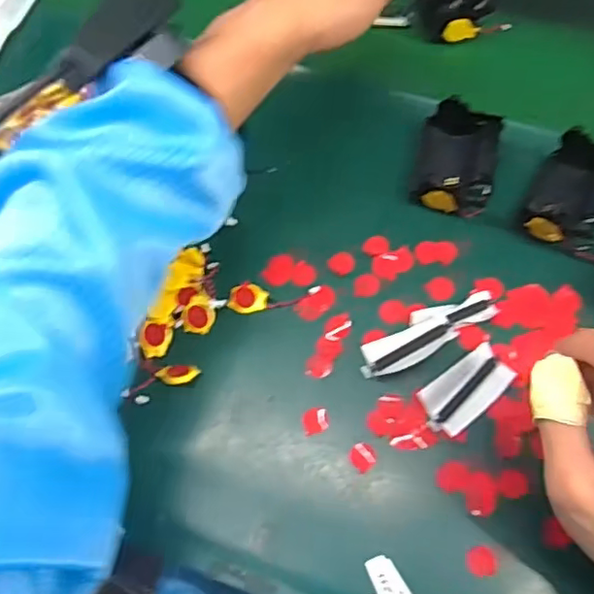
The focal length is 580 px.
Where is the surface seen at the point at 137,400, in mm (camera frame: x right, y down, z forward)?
(-99, 64, 362)

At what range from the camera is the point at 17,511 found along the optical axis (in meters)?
0.21

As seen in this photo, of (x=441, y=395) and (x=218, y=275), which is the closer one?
(x=441, y=395)

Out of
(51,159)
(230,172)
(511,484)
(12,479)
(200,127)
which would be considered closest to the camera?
(12,479)

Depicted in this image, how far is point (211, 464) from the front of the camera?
1.158 feet

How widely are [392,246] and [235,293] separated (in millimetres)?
114

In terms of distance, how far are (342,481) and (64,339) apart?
0.19 metres

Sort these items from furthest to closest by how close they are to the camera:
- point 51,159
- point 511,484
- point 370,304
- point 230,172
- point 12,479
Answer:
point 370,304
point 511,484
point 230,172
point 51,159
point 12,479

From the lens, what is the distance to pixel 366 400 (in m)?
0.36

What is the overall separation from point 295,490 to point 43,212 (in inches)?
8.21

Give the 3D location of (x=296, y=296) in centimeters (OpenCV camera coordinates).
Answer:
(0.0, 0.0, 39.3)

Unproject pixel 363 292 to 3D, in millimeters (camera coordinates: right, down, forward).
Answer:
(45, -3, 393)

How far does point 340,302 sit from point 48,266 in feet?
0.65

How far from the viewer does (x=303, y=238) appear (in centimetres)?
41.3

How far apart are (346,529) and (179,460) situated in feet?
0.35

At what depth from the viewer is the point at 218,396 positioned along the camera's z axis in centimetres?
36.9

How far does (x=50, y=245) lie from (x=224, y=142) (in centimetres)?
10.0

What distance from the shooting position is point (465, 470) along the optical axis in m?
0.35

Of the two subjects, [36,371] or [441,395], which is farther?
[441,395]

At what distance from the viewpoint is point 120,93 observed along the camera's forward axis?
0.27 meters

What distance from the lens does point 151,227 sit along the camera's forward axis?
271 millimetres

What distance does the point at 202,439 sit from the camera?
14.11 inches

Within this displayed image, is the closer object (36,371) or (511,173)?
(36,371)
